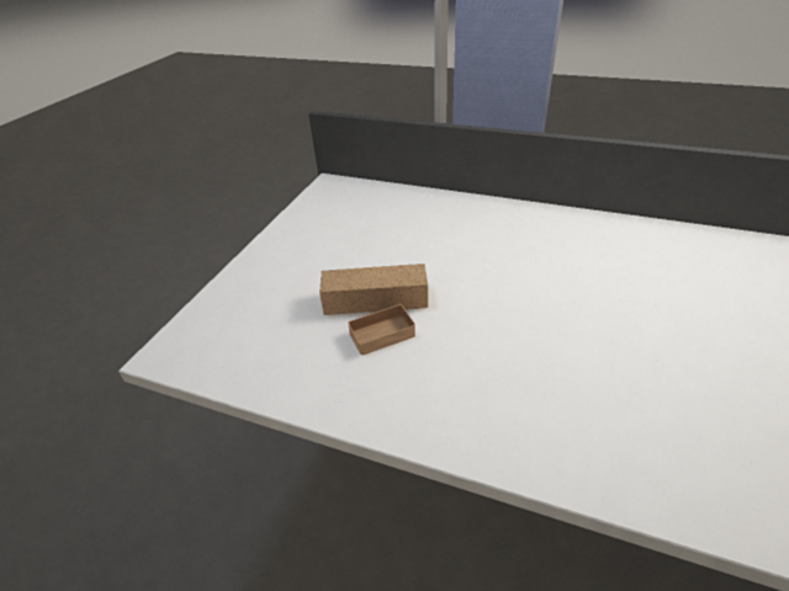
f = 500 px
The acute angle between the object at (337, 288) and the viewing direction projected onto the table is 90 deg.
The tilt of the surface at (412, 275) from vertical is 90 deg.
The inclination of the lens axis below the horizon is 40 deg.
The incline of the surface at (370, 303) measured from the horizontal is 90 deg.
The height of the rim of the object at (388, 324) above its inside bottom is 26 millimetres.
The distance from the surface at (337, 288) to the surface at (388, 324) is 113 millimetres.
